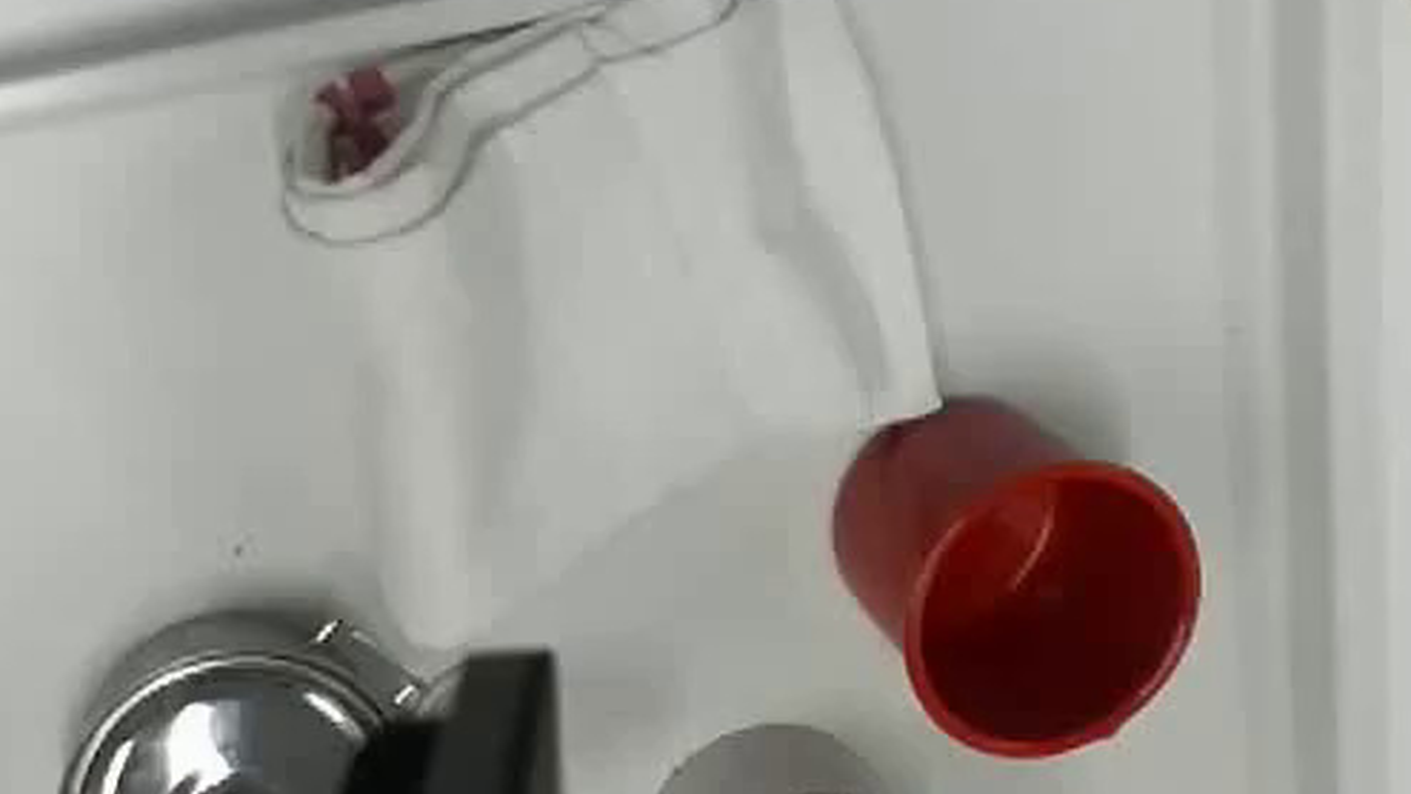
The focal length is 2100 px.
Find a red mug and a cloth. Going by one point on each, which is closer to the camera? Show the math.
Red mug: pixel (1043, 572), depth ≈ 66.3 cm
Cloth: pixel (612, 235), depth ≈ 56.7 cm
Depths: 56.7 < 66.3
Closer: cloth
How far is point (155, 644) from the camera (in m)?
0.601
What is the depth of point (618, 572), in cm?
63.9
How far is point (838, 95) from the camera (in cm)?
58.7
